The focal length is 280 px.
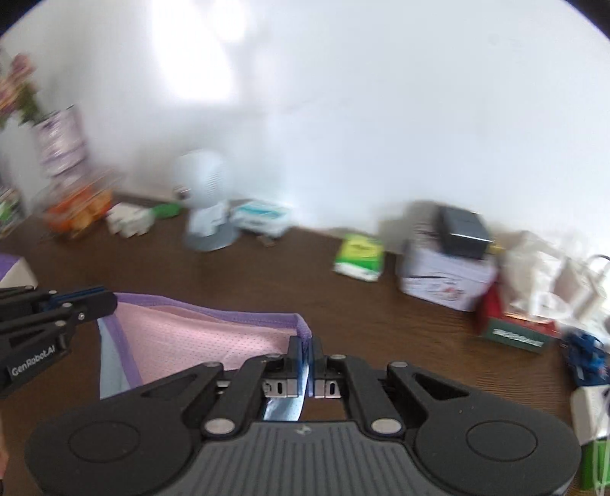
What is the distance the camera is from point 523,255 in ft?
0.757

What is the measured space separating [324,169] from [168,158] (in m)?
0.287

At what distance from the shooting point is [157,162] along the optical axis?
0.447m

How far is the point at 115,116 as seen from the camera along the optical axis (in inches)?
15.99

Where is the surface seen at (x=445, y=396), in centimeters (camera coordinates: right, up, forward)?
(4.1, -3.4, 7.0)

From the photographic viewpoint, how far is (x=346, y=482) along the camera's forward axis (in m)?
0.039

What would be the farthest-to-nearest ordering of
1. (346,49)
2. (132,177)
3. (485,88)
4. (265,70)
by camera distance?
(132,177)
(265,70)
(346,49)
(485,88)

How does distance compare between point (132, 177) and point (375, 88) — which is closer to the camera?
point (375, 88)

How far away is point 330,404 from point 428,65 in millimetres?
338

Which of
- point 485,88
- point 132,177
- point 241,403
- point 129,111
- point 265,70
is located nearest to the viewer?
point 241,403

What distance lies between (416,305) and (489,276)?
8.9 centimetres

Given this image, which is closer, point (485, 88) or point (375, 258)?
point (485, 88)

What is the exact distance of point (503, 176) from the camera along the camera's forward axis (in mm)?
248

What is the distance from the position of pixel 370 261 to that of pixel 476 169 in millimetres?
168

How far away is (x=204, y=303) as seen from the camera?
293 millimetres

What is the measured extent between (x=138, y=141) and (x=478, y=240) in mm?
567

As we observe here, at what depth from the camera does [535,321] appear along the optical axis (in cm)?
22.6

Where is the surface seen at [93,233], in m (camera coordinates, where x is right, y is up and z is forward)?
(-0.365, 0.078, 0.395)

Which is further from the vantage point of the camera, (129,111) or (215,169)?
(129,111)

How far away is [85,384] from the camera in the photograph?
21.0 cm

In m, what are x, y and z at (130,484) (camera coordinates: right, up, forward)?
(-0.030, -0.036, 0.032)

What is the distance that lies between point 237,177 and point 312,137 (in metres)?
0.140

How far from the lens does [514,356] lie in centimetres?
23.6
